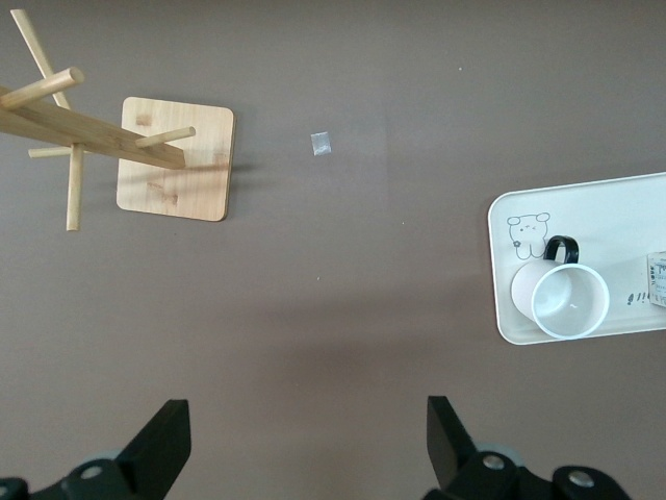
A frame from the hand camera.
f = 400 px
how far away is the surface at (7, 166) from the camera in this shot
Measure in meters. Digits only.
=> 0.586
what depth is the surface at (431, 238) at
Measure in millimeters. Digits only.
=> 571
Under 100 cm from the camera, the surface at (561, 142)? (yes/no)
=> yes
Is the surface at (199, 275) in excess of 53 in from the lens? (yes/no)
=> no
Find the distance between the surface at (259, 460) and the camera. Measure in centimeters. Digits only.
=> 61.6
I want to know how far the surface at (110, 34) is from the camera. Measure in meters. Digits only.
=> 0.561
